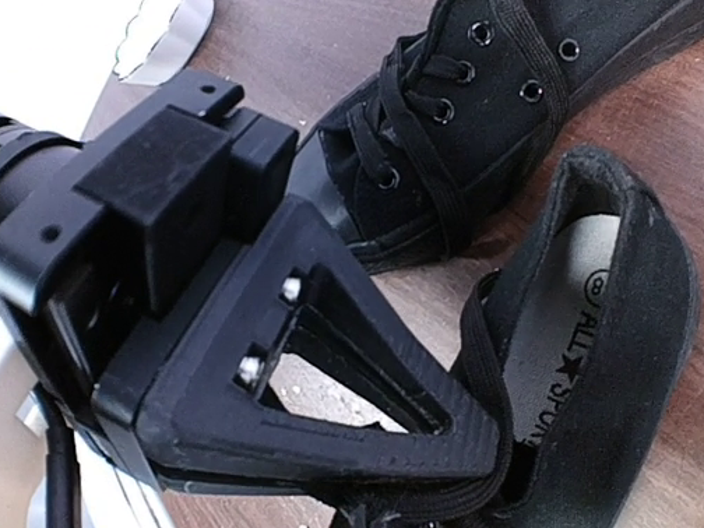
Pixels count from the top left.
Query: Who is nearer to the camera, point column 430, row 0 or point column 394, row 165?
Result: point column 394, row 165
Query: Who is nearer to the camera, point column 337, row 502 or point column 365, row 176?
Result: point column 337, row 502
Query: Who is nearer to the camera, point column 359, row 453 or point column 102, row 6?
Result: point column 359, row 453
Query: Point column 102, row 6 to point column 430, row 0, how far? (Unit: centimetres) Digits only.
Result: 58.7
